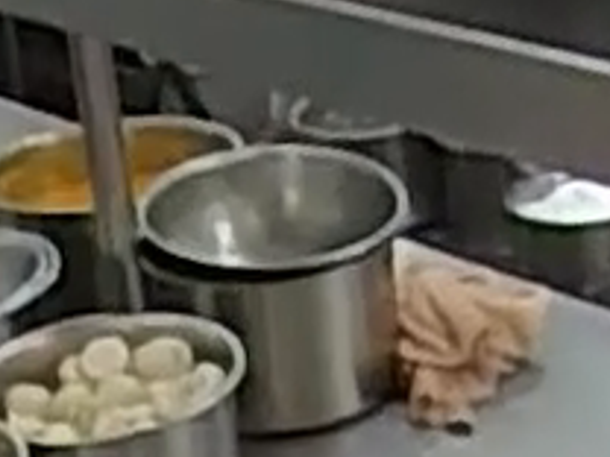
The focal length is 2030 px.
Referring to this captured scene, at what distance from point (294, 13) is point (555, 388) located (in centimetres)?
76.5

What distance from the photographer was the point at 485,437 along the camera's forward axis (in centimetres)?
128.4

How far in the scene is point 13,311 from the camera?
1.262 m

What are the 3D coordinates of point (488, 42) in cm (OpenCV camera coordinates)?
(4.8, -4.9, 53.1)

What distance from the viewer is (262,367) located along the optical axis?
1290 millimetres

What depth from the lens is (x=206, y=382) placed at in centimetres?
114.5

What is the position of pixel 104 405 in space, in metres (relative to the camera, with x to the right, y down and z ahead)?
(-0.114, 0.101, 1.160)

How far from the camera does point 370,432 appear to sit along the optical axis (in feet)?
4.140

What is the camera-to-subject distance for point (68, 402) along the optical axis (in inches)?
45.91

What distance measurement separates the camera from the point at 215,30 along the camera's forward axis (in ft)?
2.054

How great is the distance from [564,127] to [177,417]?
65.1cm

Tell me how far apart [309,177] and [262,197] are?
35 mm

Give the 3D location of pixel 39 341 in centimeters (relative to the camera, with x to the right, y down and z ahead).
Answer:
(-15.7, 6.7, 120.6)

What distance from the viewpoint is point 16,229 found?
1340mm

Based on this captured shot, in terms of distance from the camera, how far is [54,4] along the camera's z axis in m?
0.680
